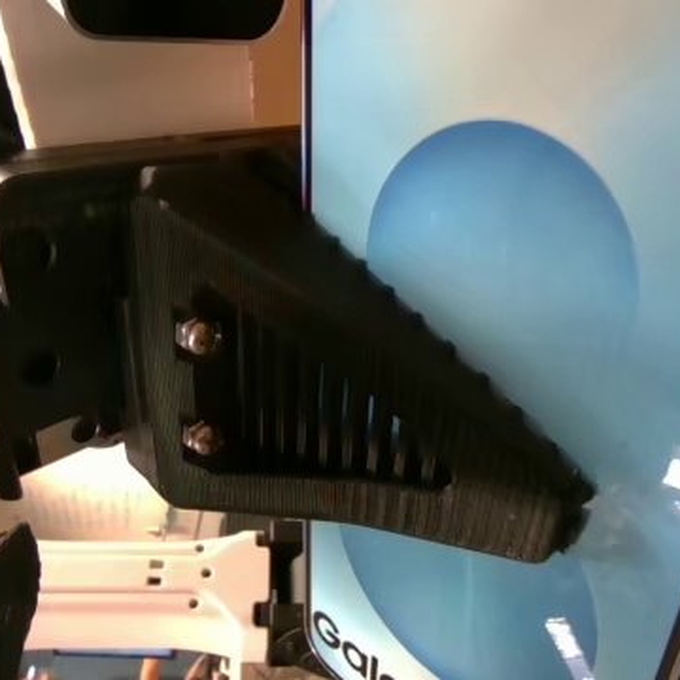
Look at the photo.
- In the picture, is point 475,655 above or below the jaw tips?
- Below
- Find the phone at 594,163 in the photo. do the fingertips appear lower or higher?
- Lower
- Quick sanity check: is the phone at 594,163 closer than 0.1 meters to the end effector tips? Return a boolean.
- True
